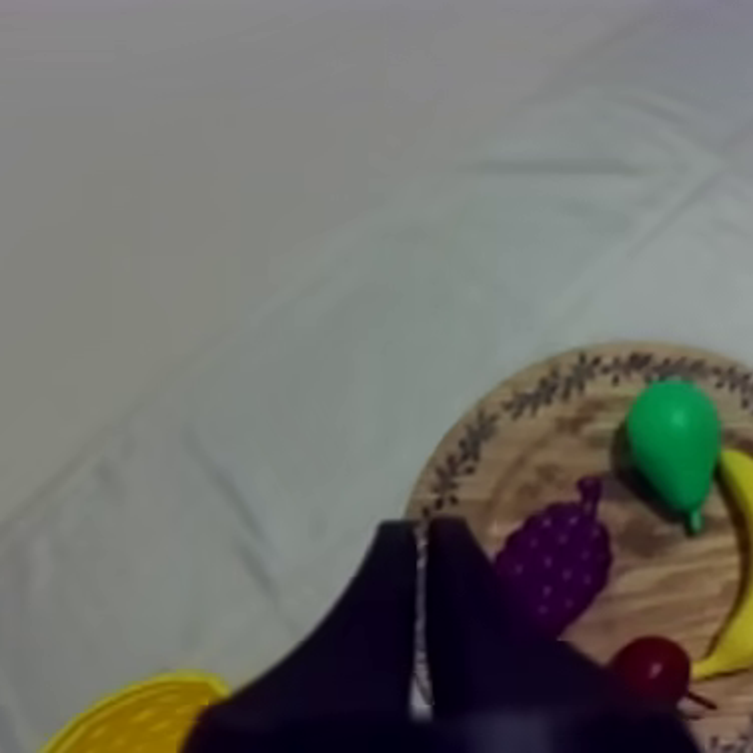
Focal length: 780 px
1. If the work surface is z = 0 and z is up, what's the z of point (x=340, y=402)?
Relative to the work surface, the height of point (x=340, y=402) is 0.0 cm.
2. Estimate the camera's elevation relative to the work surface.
The lens's height over the work surface is 50.9 cm.
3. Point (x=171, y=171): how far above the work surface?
Point (x=171, y=171) is 16.5 cm above the work surface.
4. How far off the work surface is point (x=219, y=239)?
Relative to the work surface, the height of point (x=219, y=239) is 8.4 cm.
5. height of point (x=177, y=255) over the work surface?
Measured up from the work surface, point (x=177, y=255) is at 9.8 cm.
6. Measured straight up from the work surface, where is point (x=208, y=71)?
Relative to the work surface, the height of point (x=208, y=71) is 21.7 cm.
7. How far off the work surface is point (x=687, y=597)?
Measured up from the work surface, point (x=687, y=597) is at 0.0 cm.
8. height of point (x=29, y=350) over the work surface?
Relative to the work surface, the height of point (x=29, y=350) is 11.9 cm.
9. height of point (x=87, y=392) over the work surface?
Point (x=87, y=392) is 4.8 cm above the work surface.
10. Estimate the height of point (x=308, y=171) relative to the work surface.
Measured up from the work surface, point (x=308, y=171) is at 8.3 cm.
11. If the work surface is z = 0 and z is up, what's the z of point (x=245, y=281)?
Relative to the work surface, the height of point (x=245, y=281) is 2.9 cm.
